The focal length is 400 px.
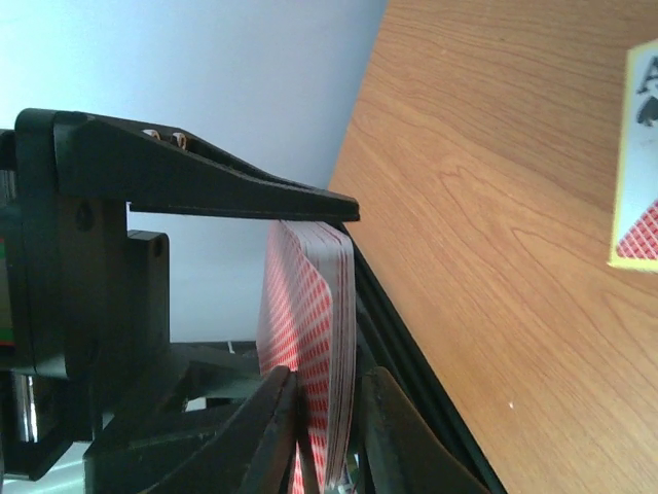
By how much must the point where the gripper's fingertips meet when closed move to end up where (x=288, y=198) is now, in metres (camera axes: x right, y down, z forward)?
(-0.013, -0.047, 0.017)

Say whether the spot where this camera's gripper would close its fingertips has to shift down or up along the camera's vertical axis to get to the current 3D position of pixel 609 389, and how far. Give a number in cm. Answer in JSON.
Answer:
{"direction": "down", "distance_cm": 3.2}

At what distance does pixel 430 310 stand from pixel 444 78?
0.588ft

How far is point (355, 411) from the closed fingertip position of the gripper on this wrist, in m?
0.008

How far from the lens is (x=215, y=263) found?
1.948 ft

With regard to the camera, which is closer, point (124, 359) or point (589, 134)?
point (124, 359)

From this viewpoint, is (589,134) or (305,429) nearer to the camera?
(305,429)

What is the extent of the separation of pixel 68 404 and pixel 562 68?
0.877ft

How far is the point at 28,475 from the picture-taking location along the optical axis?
0.374 ft

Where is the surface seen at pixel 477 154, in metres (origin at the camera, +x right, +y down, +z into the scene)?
(0.100, -0.062, 0.273)

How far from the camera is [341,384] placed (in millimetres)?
91

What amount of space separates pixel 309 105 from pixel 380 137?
0.139m

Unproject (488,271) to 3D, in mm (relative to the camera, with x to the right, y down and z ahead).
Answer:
(101, 16, 255)

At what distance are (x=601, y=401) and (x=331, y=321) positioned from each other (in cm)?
16.9

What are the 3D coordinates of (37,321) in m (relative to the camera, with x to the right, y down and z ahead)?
(-0.074, 0.019, 0.101)

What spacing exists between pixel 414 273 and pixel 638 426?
17.8 cm

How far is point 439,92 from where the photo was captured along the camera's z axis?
0.317 meters

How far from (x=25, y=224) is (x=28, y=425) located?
0.057 m

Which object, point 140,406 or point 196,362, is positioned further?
point 196,362

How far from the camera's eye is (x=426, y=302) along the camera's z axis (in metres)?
0.311

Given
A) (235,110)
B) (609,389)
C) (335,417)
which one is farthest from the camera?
(235,110)

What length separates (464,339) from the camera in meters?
0.270

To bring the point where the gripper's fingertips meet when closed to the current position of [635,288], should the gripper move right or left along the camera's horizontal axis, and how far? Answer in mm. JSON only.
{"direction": "right", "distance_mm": 134}

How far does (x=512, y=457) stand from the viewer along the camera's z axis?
0.745ft

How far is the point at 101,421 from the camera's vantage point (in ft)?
0.397

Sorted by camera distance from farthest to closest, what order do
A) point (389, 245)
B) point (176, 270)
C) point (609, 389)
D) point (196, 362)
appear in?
point (176, 270)
point (389, 245)
point (609, 389)
point (196, 362)

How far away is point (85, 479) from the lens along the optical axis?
11.4 centimetres
